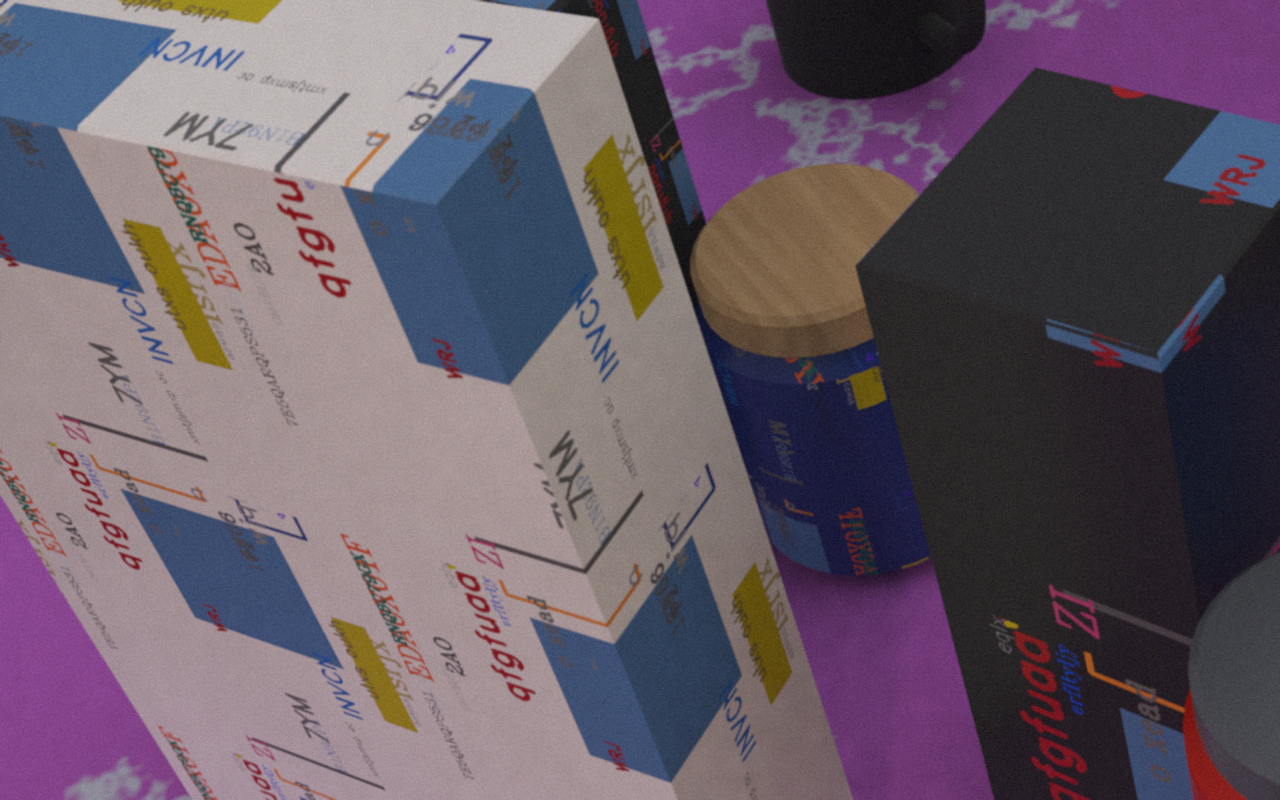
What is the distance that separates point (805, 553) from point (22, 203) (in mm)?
278

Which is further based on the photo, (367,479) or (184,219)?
(367,479)

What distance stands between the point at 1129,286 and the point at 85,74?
20.5 centimetres

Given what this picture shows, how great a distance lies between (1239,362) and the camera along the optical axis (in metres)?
0.465

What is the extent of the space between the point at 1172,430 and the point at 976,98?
0.401 m

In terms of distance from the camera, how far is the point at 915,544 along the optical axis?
26.50 inches

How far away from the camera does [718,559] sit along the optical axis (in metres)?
0.508

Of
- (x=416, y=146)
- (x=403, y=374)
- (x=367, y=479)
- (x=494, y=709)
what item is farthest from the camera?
(x=494, y=709)

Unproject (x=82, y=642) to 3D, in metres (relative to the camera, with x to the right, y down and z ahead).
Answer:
(-0.176, 0.076, 0.753)

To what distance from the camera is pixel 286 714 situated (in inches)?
23.57

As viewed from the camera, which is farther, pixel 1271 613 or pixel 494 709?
pixel 494 709

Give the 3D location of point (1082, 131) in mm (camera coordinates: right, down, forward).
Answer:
(91, -55, 489)

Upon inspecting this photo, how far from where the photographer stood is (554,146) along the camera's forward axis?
42.9 cm

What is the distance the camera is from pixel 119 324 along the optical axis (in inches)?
19.57

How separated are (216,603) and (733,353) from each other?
15.7 cm

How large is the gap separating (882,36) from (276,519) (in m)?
0.383

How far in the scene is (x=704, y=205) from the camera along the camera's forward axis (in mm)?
832

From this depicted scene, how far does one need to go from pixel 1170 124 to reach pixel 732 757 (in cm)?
16.8

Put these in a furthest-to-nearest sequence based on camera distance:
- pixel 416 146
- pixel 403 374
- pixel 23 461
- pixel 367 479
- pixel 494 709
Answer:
1. pixel 23 461
2. pixel 494 709
3. pixel 367 479
4. pixel 403 374
5. pixel 416 146

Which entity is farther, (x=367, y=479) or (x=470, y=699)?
(x=470, y=699)

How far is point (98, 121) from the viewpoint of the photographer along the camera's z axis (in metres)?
0.449

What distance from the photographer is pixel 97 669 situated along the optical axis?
74.2cm

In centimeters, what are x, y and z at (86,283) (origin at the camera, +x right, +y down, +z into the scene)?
(-11.4, -2.4, 49.2)
